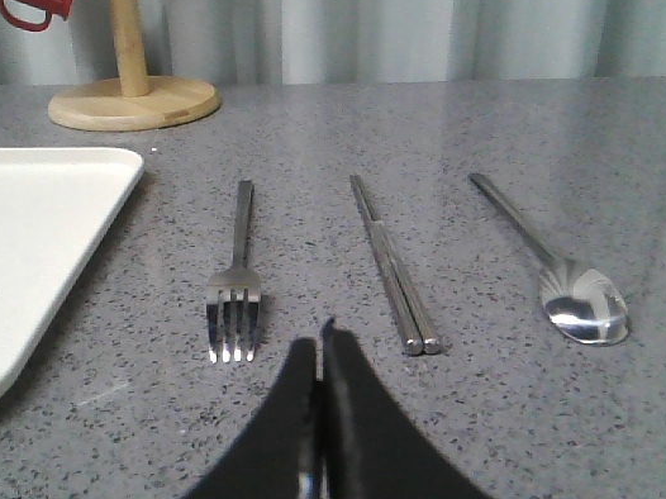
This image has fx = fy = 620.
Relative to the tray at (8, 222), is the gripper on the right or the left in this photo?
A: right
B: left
A
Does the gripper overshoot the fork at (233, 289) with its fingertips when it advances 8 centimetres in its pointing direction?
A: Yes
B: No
B
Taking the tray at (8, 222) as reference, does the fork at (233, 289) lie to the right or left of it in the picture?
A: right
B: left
A
